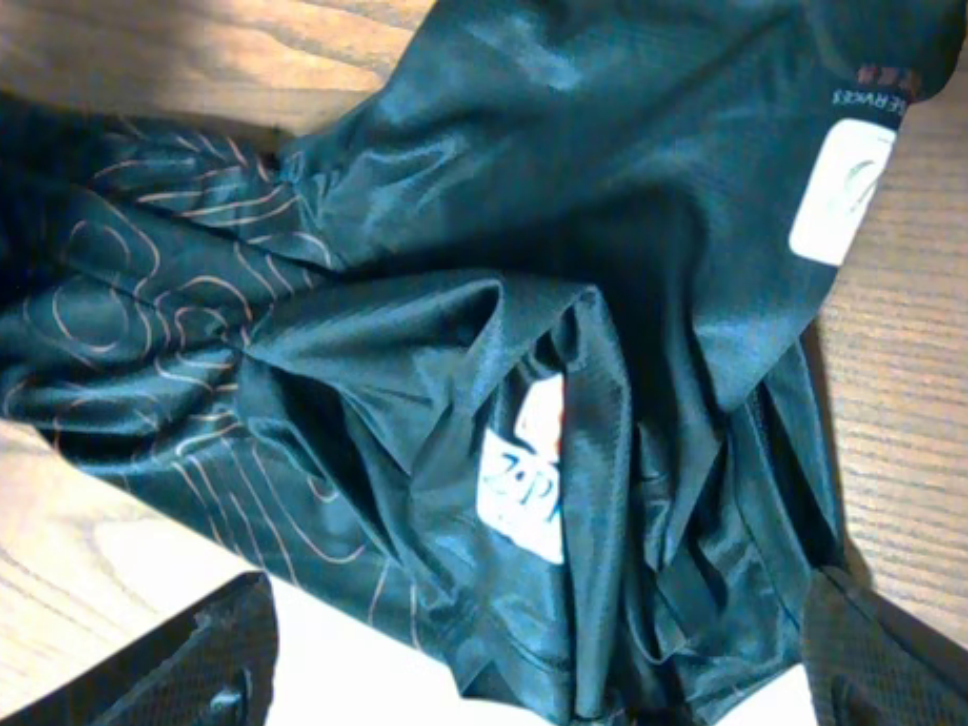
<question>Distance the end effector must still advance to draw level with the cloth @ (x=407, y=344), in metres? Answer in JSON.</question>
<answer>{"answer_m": 0.130}</answer>
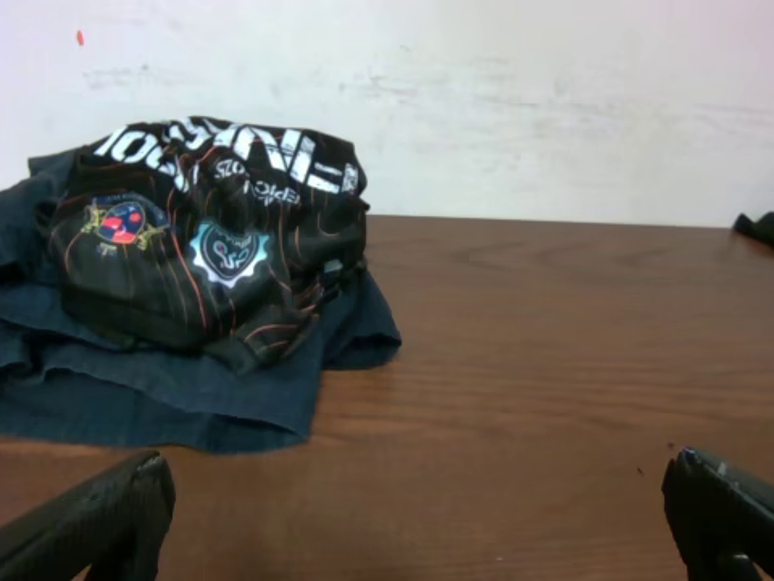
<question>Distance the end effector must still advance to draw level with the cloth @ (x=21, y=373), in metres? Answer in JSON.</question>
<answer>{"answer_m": 0.179}</answer>
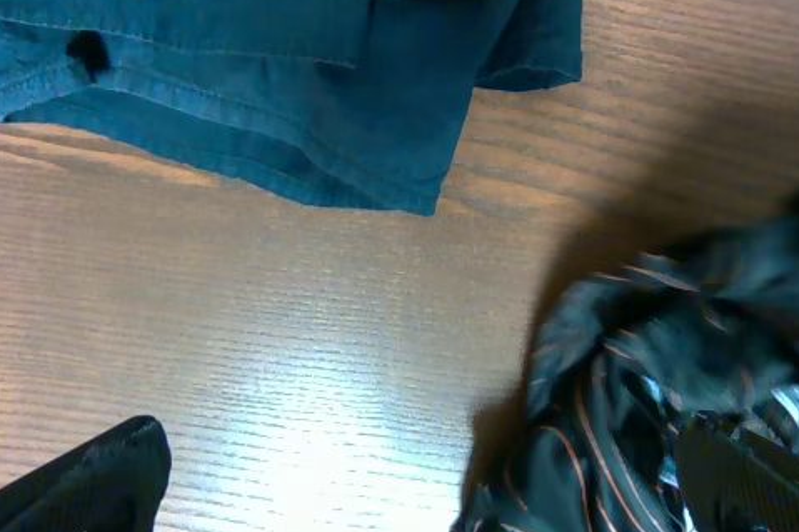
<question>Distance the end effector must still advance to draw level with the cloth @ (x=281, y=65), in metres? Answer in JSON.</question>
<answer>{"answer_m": 0.186}</answer>
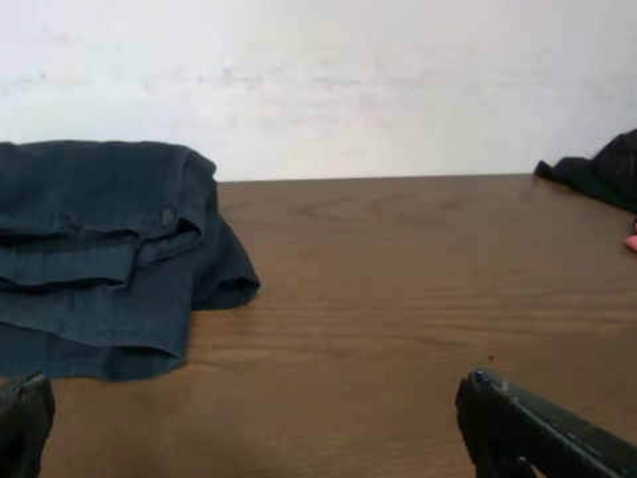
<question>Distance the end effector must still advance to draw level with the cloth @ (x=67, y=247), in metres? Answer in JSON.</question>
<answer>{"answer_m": 0.251}</answer>
